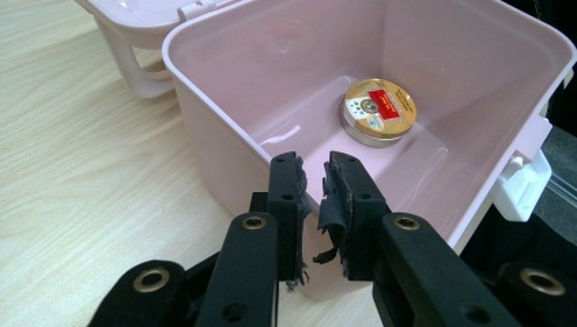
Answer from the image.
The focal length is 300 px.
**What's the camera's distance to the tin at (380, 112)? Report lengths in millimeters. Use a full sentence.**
Seen from the camera, the tin at (380, 112) lies at a depth of 278 millimeters.

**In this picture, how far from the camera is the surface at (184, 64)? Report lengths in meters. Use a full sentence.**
The surface at (184, 64) appears at a camera distance of 0.164 meters.

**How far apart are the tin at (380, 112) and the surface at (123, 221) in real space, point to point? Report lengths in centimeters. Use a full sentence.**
distance from the tin at (380, 112) to the surface at (123, 221) is roughly 23.6 centimeters

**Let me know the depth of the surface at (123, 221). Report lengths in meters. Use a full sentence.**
The camera sees the surface at (123, 221) at a depth of 0.221 meters.

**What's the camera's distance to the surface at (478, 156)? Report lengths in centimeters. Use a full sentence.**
From where the picture was taken, the surface at (478, 156) is about 26.2 centimeters away.

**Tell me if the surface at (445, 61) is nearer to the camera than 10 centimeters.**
no

